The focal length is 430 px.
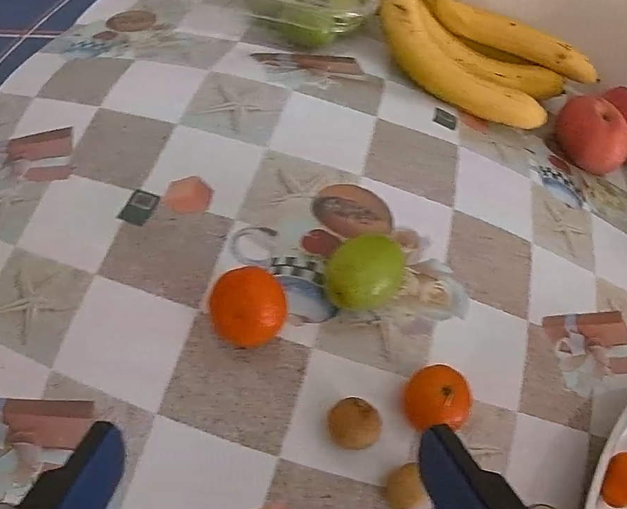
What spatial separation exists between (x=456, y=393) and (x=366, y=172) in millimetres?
159

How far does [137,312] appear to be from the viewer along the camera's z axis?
225 mm

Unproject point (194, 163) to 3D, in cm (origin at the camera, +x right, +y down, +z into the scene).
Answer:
(-7.8, -6.2, 27.7)

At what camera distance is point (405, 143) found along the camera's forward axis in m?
0.311

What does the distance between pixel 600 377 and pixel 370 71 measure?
0.998 ft

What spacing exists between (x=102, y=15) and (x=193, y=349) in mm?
369

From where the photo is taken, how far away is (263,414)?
210 mm

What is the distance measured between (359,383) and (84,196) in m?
0.209

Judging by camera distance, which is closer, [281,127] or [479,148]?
[281,127]

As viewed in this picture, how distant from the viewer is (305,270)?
0.253m

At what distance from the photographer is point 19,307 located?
21.3 centimetres

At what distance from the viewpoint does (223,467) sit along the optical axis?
0.193 m

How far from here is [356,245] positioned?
22.8cm

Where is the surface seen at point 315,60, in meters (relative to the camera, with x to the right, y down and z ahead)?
(0.005, -0.170, 0.350)

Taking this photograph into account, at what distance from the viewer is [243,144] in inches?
11.39

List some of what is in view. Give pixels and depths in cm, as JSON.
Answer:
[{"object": "green fruit", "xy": [363, 272], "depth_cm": 22.0}]

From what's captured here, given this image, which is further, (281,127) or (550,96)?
(550,96)

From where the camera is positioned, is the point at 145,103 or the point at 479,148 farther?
the point at 479,148
